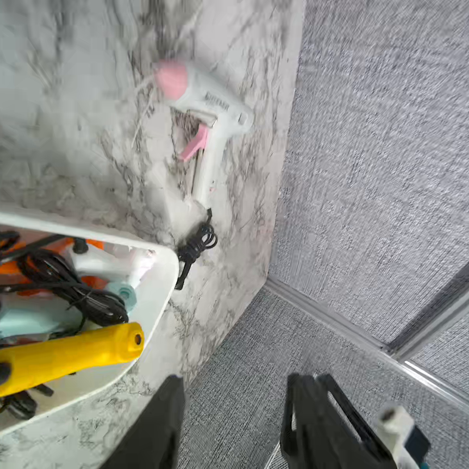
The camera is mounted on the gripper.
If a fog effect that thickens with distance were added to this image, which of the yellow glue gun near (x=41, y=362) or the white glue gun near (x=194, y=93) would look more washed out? the white glue gun
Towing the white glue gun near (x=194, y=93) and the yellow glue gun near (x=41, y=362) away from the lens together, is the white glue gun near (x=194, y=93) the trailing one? no
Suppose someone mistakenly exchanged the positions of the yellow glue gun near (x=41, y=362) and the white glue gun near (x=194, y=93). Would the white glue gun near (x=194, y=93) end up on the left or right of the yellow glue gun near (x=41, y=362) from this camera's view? left
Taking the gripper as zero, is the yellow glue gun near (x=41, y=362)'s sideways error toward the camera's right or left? left
